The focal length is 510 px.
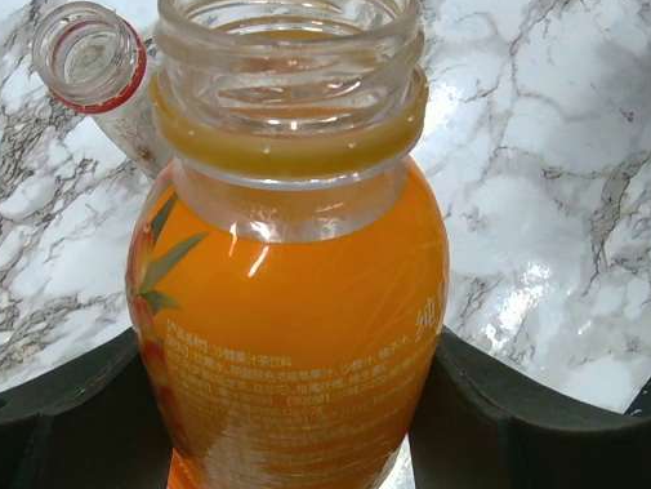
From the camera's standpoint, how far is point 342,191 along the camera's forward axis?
6.9cm

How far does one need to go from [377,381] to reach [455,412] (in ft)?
0.051

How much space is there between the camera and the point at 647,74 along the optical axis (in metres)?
0.347

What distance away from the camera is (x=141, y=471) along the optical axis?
102 millimetres

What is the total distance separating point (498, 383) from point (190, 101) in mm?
66

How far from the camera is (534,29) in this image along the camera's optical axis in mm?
351

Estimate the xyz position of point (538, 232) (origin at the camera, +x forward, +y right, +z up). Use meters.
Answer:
(0.323, 0.135, 0.007)

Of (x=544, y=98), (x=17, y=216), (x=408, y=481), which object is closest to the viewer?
(x=408, y=481)

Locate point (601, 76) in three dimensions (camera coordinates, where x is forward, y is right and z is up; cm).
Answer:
(34.5, 18.8, 11.4)

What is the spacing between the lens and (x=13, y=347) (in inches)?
11.85

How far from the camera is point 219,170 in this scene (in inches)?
2.52

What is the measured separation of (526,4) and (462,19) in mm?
48

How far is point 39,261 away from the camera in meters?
0.311

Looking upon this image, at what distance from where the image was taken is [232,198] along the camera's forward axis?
6.9 cm

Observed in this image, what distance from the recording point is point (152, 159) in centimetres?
23.5

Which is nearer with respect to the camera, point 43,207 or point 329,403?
point 329,403

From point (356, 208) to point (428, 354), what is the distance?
1.41 inches

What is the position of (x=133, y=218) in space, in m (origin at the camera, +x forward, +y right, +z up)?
(0.318, -0.122, 0.016)

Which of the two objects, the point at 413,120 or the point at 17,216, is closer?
the point at 413,120

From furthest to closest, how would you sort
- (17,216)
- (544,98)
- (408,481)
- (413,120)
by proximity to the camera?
(544,98) → (17,216) → (408,481) → (413,120)

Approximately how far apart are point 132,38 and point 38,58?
0.036 m

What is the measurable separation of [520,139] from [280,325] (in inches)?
12.06

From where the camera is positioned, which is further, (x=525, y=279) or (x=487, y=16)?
(x=487, y=16)
